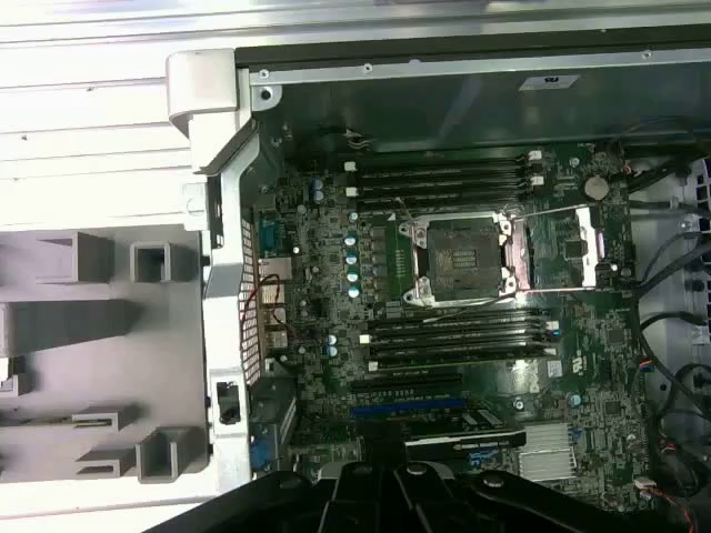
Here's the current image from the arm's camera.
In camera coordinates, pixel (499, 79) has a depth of 23.9cm.
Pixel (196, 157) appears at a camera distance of 21.3cm.
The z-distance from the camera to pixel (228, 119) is 21.1cm.
